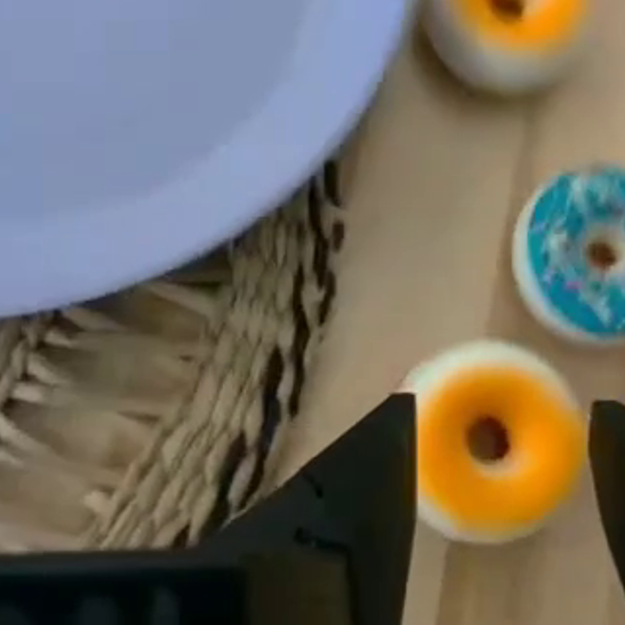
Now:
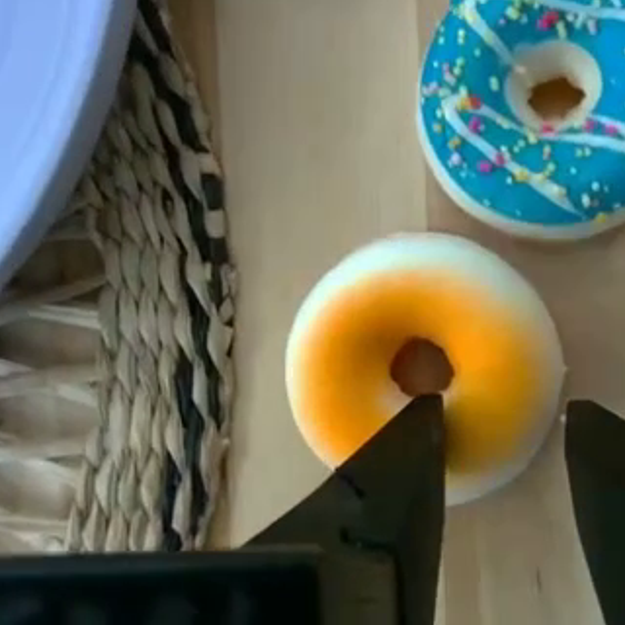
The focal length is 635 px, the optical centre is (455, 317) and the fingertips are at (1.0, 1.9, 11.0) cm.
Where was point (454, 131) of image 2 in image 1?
[552, 259]
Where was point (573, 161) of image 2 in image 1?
[617, 296]
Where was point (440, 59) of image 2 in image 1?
[550, 211]
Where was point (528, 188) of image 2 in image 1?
[588, 307]
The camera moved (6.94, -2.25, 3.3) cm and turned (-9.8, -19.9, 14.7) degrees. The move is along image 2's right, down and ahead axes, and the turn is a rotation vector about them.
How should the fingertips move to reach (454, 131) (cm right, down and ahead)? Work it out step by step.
Match in image 1: (552, 259)
Lens distortion: small
Without the rotation = (552, 259) rotated by (9.8, 19.9, -14.7) degrees = (770, 74)
Parallax in x = 770 - 454 = 316 px
Pixels from centre = 770 - 455 = 315 px
Depth = (focal length * move right - pixels from centre * move ahead) / parallax = (635 * 6.94 - 315 * 3.3) / 316 = (4406.9 - 1039.5) / 316 = 3367.4 / 316 = 10.7 cm
Right of the camera = (x - centre x) * depth / focal length = (454 - 455) * 10.7 / 635 = 0.0 cm
Down from the camera = (y - centre y) * depth / focal length = (131 - 317) * 10.7 / 635 = -3.1 cm
Offset = (right, down, depth) - fingertips = (0.0, -3.1, 10.7) - (1.0, 1.9, 11.0) = (-1.0, -5.0, -0.3) cm
Would closing now pinch that exact spot? no
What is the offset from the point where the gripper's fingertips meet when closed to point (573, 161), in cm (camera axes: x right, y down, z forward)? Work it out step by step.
Match in image 1: (617, 296)
Lens distortion: small
Without the rotation = (617, 296) rotated by (9.8, 19.9, -14.7) degrees = (864, 91)
Parallax in x = 864 - 573 = 291 px
Pixels from centre = 864 - 455 = 409 px
Depth = (focal length * move right - pixels from centre * move ahead) / parallax = (635 * 6.94 - 409 * 3.3) / 291 = (4406.9 - 1349.7) / 291 = 3057.2 / 291 = 10.5 cm
Right of the camera = (x - centre x) * depth / focal length = (573 - 455) * 10.5 / 635 = 2.0 cm
Down from the camera = (y - centre y) * depth / focal length = (161 - 317) * 10.5 / 635 = -2.6 cm
Offset = (right, down, depth) - fingertips = (2.0, -2.6, 10.5) - (1.0, 1.9, 11.0) = (1.0, -4.5, -0.5) cm
Would closing now pinch that exact spot? no
